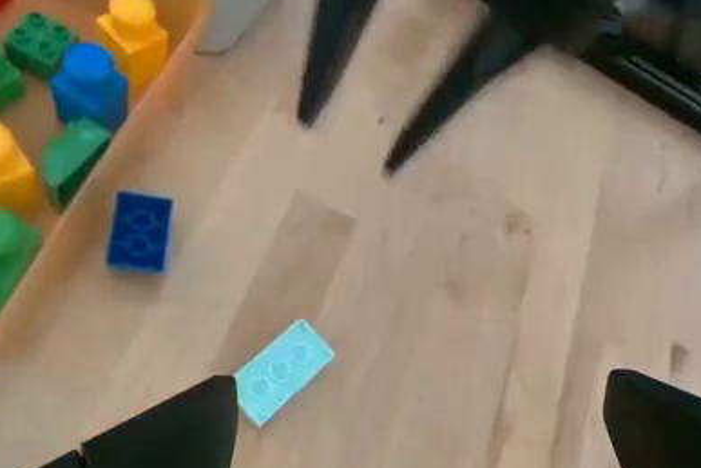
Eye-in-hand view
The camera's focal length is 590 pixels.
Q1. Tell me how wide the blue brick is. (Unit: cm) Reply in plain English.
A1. Width-wise, the blue brick comes in at 3.4cm.

